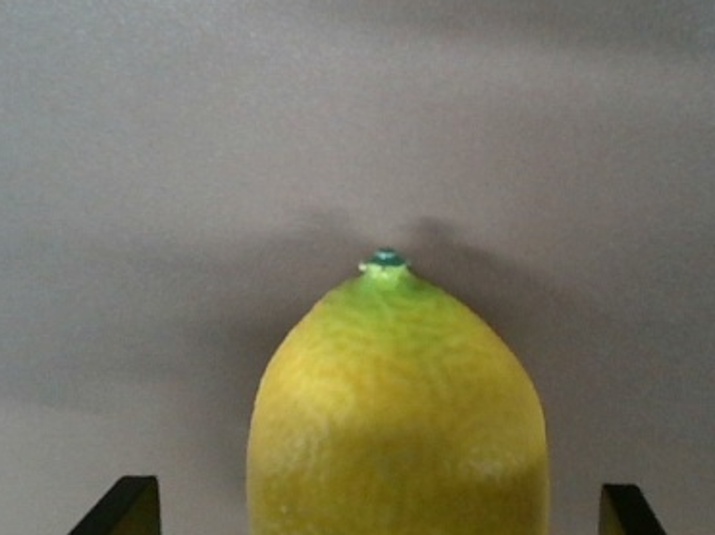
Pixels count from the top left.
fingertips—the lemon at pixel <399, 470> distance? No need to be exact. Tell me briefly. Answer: Measured from the fingertips, the lemon at pixel <399, 470> is 4 centimeters away.
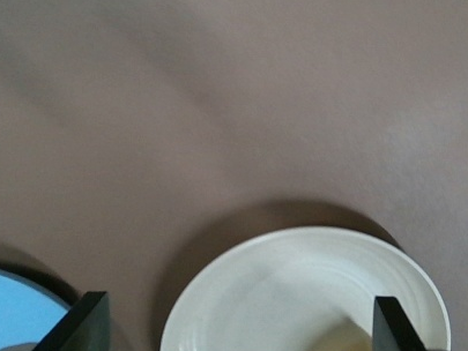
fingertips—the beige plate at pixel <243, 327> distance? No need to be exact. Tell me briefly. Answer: Measured from the fingertips, the beige plate at pixel <243, 327> is 16 centimeters away.
